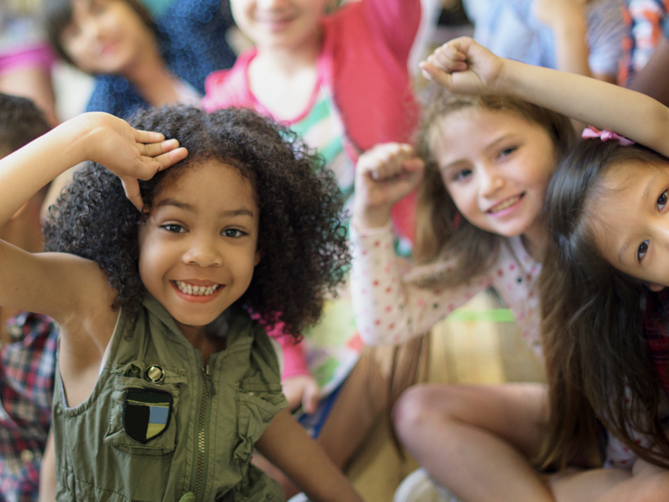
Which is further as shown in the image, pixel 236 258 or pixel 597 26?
pixel 597 26

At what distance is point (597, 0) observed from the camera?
1.37 m

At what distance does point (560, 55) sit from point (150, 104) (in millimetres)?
1088

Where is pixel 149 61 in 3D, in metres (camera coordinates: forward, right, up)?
(1.60, -0.53, 0.54)

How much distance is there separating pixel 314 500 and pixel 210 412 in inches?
9.6

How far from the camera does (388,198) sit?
3.29ft

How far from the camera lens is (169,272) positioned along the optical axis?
73cm

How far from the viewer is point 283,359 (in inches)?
46.8

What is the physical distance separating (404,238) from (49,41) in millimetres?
1128

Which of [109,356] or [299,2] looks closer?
[109,356]

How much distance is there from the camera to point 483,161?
94cm

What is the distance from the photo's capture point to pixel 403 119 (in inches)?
53.6

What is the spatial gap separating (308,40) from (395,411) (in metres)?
0.89

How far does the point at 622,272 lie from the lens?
80 centimetres

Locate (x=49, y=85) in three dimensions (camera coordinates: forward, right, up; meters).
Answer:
(1.70, -0.86, 0.50)

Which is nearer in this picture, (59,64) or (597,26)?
(597,26)

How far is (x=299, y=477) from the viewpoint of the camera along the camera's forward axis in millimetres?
844

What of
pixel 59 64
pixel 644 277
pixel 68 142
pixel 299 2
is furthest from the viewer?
pixel 59 64

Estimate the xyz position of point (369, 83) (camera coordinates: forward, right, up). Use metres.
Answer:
(1.32, 0.08, 0.40)

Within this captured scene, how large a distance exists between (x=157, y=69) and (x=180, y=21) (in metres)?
0.15

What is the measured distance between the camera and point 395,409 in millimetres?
1063

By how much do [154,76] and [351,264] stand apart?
94 centimetres

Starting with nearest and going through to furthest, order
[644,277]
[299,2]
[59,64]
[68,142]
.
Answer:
1. [68,142]
2. [644,277]
3. [299,2]
4. [59,64]
